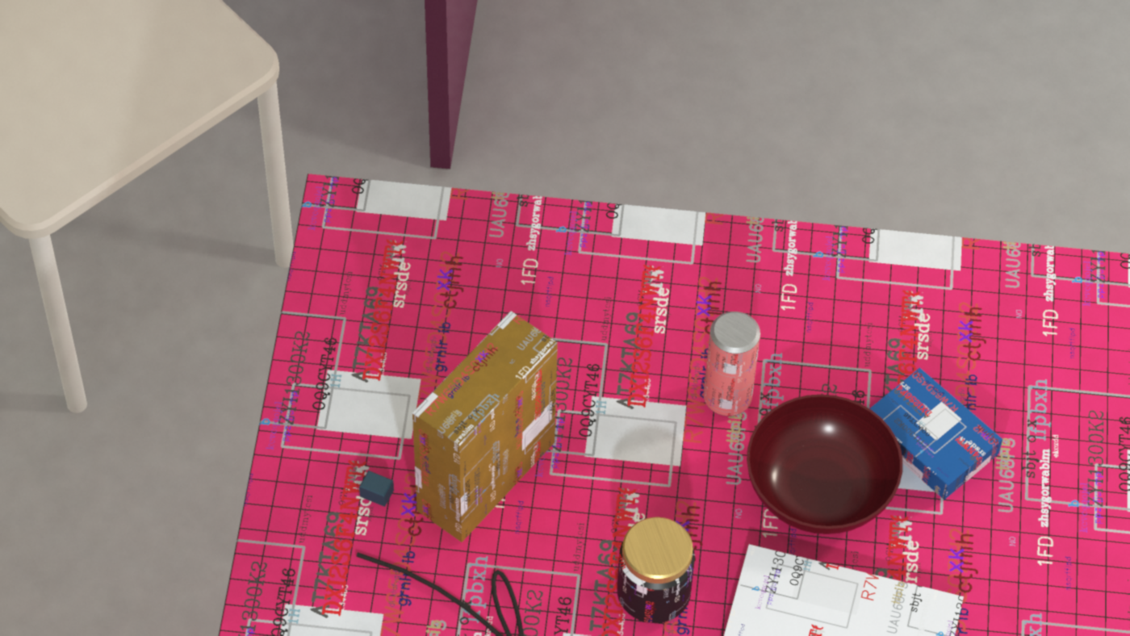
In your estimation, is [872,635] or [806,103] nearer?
[872,635]

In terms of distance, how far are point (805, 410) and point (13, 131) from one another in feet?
4.194

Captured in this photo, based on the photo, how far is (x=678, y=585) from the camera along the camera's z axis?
3.059m

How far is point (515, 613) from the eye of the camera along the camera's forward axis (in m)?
3.120

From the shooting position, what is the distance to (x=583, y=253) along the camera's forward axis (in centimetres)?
337.9

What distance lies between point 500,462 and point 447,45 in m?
1.250

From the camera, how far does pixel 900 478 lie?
315.7 centimetres

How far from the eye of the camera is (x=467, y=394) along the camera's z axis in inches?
119.53

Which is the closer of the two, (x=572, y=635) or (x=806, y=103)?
(x=572, y=635)

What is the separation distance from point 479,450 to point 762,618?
34.4cm

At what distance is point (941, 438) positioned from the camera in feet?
10.542

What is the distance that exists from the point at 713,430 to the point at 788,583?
213 mm

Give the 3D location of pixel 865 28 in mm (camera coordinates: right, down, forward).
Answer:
(469, -451, 4667)

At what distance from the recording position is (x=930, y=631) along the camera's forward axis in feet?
10.157

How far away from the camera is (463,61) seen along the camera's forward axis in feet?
14.901

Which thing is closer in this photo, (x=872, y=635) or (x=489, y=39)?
(x=872, y=635)

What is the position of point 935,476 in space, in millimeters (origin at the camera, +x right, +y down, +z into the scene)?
(395, 169, 3191)
